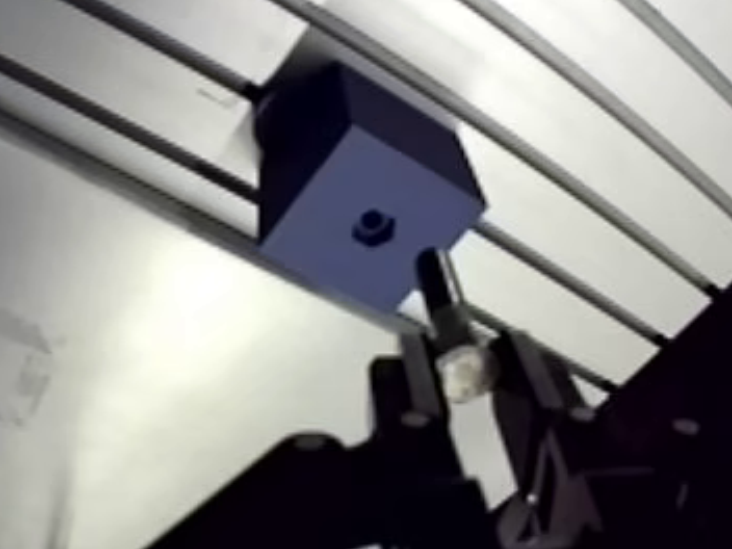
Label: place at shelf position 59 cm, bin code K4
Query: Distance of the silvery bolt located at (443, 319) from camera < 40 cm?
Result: yes
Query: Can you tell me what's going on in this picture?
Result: A dark gripper holds a small bolt-like piece near a blue block with a hole in it, over a pale metal surface with long parallel grooves.
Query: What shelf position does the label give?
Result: The label gives a shelf position of 59 cm.
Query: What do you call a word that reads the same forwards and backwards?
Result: It is called a palindrome.
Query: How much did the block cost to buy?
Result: Can't tell from the photo
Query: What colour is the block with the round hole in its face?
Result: Blue, with a purplish tint
